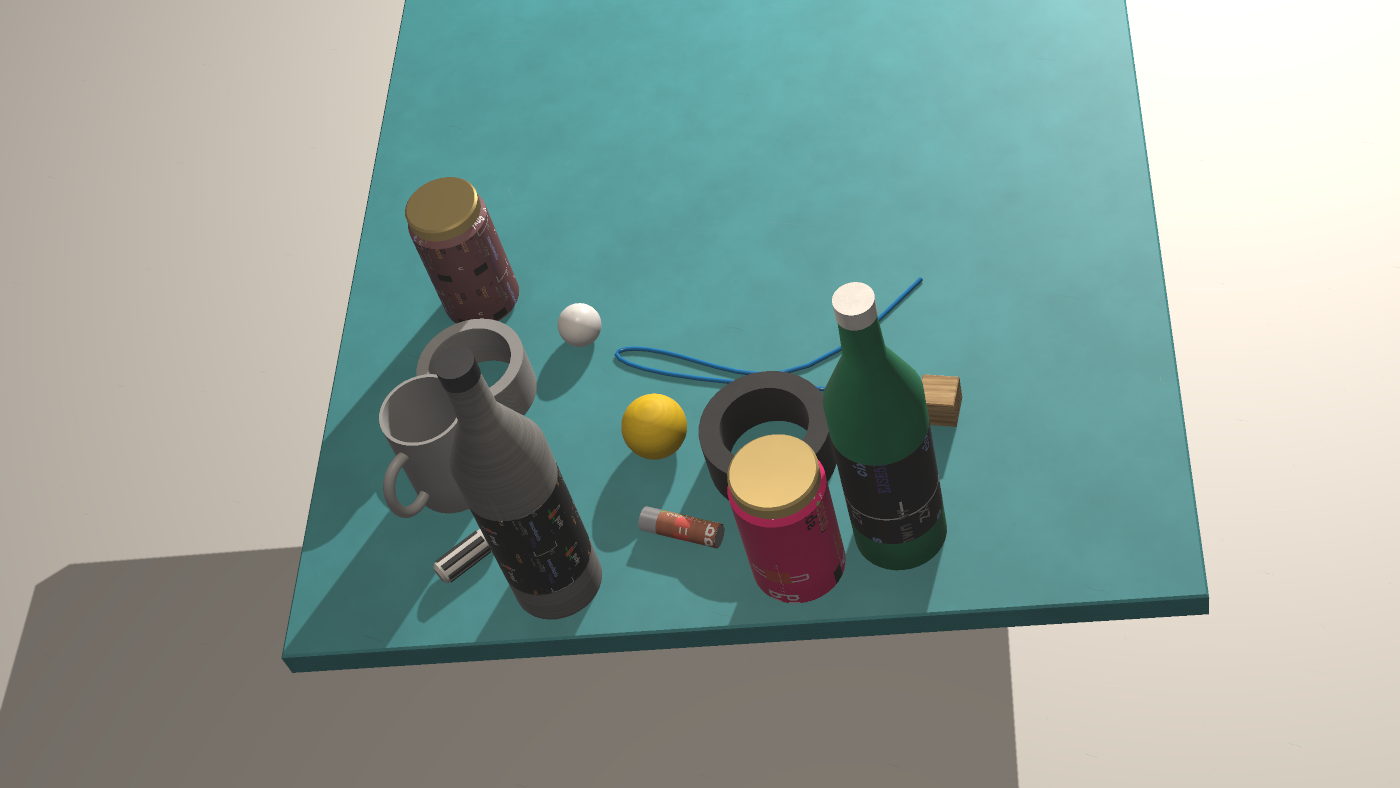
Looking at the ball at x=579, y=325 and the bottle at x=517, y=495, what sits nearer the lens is the bottle.
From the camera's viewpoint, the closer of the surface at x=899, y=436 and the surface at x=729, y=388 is the surface at x=899, y=436.
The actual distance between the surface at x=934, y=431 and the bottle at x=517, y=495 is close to 1.3 feet.
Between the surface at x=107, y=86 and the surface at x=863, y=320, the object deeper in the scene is the surface at x=107, y=86.
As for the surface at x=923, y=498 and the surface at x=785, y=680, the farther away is the surface at x=785, y=680.
